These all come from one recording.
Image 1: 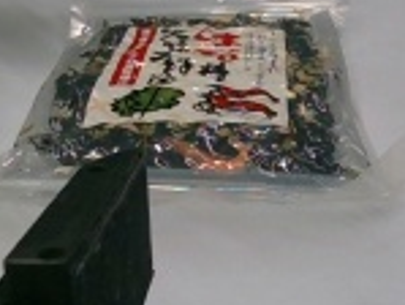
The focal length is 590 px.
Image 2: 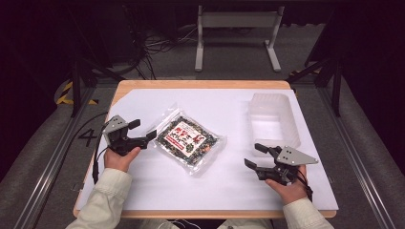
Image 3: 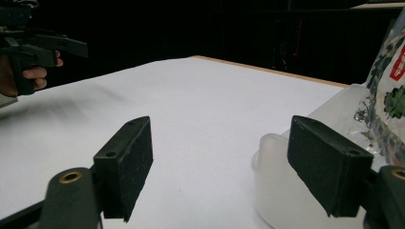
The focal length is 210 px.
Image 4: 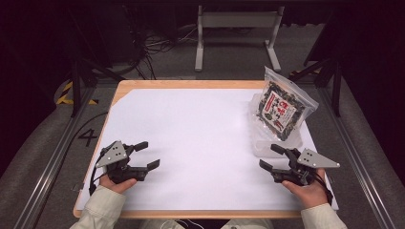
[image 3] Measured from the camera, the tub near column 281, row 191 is 14.6cm away.
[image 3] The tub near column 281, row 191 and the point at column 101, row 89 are 44.5cm apart.
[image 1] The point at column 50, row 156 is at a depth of 27.5cm.
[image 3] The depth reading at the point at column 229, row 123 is 31.0cm.
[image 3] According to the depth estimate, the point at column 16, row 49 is 28.9cm from the camera.
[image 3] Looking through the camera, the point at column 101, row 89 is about 47.1cm away.
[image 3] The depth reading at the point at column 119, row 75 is 55.7cm.
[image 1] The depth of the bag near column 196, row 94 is 30.4cm.
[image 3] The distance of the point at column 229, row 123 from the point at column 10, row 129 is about 36.0cm.
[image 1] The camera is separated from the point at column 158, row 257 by 23.1cm.
